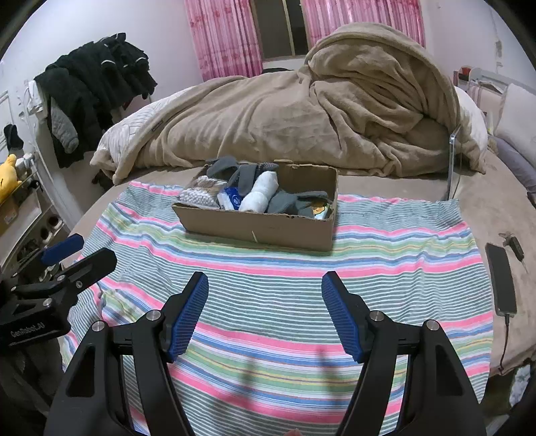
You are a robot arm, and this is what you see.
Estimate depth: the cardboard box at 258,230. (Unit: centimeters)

28.8 cm.

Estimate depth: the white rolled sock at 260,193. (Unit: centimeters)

29.2 cm.

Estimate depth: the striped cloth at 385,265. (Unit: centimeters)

23.5 cm.

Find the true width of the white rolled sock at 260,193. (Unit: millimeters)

30 mm.

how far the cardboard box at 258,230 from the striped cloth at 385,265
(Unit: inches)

7.2 in.

